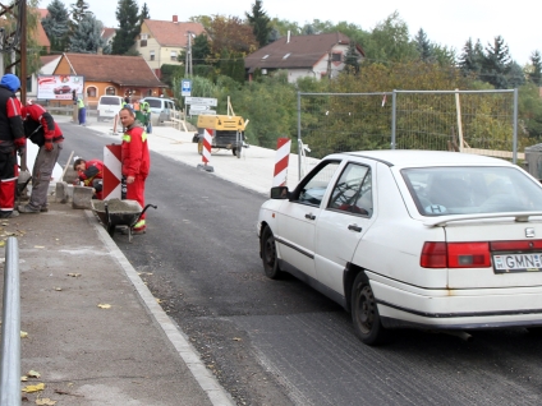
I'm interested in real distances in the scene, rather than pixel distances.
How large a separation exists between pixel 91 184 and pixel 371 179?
7967mm

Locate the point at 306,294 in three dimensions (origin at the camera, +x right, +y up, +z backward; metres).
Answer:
(0.36, -0.94, -8.95)

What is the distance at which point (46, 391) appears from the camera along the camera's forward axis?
5.44 metres

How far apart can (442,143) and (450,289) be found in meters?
8.57

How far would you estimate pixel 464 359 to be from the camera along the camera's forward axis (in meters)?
6.55

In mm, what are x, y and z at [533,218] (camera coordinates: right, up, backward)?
(1911, -116, -6288)

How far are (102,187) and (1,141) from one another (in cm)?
216

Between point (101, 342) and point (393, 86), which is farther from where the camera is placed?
point (393, 86)

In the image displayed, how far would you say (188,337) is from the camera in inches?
282

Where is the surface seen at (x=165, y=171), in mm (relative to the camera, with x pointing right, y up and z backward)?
(-2954, 878, -24661)

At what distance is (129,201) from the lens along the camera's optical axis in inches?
485

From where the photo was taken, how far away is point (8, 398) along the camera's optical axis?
2.40 m

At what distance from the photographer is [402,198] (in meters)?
6.78

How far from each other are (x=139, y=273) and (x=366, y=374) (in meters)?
4.41

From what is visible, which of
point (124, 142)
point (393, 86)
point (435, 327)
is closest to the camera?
point (435, 327)

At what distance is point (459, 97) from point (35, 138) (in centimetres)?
661

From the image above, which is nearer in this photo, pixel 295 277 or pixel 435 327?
pixel 435 327

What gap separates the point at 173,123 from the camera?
179 ft

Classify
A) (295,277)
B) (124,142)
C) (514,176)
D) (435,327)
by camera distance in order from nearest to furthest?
(435,327) < (514,176) < (295,277) < (124,142)

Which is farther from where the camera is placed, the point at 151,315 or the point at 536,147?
the point at 536,147

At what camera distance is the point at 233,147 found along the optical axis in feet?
104

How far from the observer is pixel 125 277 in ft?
29.4

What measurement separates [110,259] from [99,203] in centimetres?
272
